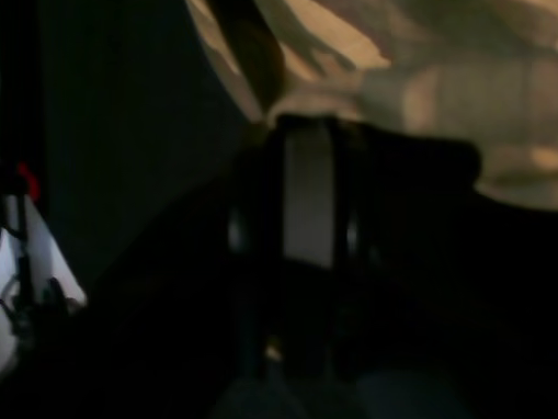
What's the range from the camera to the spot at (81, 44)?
426 millimeters
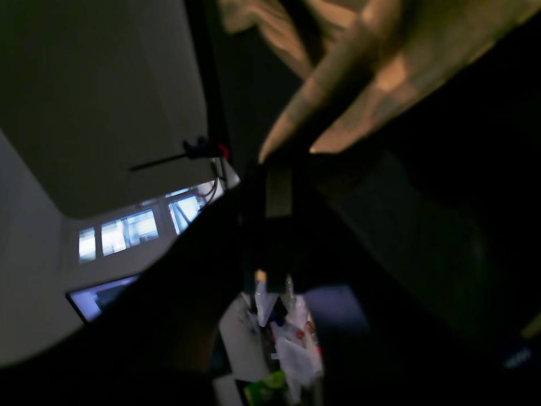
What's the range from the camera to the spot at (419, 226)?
194 millimeters
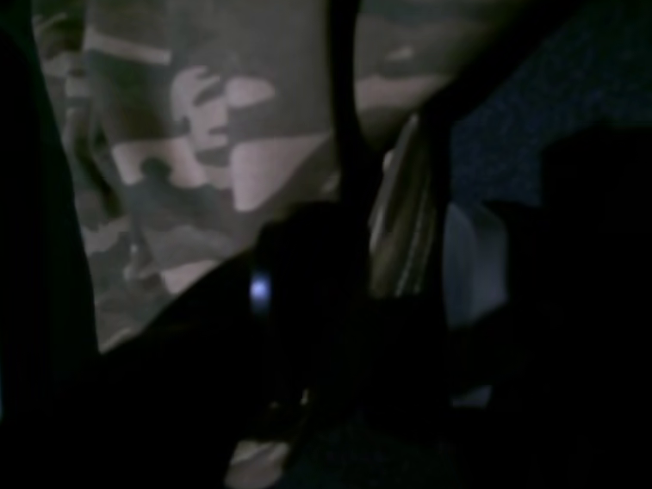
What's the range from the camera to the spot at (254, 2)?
108 millimeters
